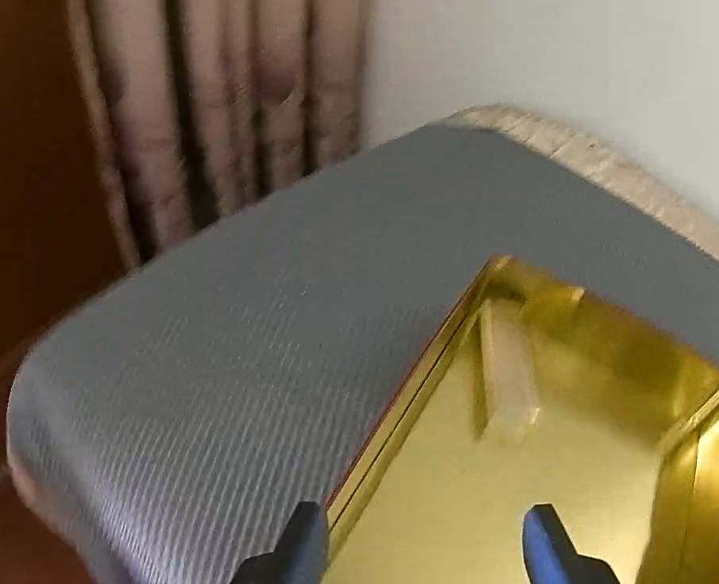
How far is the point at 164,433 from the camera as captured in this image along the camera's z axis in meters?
0.259

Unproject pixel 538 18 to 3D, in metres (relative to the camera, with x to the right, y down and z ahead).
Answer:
(0.197, -0.341, 0.494)

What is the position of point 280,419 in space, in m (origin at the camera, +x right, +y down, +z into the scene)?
(-0.046, 0.072, 0.269)

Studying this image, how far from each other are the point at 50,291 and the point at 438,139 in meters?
0.598

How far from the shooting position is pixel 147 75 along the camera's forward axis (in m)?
0.490

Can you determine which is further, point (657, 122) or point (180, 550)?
point (657, 122)

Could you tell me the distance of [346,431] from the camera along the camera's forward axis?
26.6 cm

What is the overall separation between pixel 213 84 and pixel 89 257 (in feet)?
1.062

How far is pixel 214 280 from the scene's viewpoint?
1.121 ft

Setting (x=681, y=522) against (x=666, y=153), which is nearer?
(x=681, y=522)

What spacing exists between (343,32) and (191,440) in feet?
1.934

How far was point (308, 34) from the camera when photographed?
0.619 m

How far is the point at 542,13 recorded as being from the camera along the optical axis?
48.6 centimetres

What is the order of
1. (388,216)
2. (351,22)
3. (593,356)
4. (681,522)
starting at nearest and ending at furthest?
(681,522), (593,356), (388,216), (351,22)

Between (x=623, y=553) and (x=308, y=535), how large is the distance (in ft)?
0.710

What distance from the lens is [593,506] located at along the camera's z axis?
231 millimetres

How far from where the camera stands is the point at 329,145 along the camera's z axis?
0.748m

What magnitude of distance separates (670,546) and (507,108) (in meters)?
0.544

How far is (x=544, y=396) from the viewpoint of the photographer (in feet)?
0.926

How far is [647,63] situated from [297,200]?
40.5 cm

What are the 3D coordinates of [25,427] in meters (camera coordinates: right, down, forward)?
(-0.253, 0.085, 0.290)

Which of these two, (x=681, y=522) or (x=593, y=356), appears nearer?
(x=681, y=522)

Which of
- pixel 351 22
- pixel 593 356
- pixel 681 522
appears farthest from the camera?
pixel 351 22
